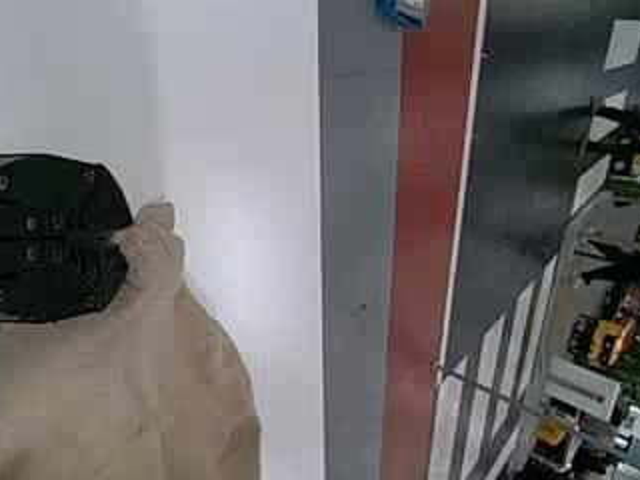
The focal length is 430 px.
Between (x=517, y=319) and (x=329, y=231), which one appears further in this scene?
(x=517, y=319)

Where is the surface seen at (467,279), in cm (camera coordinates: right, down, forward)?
(119.3, 31.9, 367.8)

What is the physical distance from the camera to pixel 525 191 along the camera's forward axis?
4283 mm

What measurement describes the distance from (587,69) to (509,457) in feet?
18.380

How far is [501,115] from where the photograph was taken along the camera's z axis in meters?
3.353

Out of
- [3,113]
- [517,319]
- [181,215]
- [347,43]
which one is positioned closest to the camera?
[3,113]

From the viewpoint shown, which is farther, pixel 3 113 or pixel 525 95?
pixel 525 95

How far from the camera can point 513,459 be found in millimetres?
7165

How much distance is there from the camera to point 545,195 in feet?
16.115

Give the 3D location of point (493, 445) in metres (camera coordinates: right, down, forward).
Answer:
(2.277, 2.722, 5.960)

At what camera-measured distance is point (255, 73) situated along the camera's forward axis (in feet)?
1.650

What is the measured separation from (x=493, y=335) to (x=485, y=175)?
2.055 m

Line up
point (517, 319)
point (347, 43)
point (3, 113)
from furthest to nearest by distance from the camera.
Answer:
1. point (517, 319)
2. point (347, 43)
3. point (3, 113)

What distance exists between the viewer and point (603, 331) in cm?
822.0

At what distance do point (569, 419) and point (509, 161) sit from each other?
6047mm

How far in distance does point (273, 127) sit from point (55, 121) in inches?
10.22

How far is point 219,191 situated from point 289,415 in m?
0.427

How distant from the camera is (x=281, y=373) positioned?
68.5cm

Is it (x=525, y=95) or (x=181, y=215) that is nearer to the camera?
(x=181, y=215)

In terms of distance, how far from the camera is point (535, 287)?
563.9 centimetres

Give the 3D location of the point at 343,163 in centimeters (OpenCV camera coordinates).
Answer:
(10.0, -35.3, 200.3)

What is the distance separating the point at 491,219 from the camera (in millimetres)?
3766

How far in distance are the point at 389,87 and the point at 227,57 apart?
1803mm
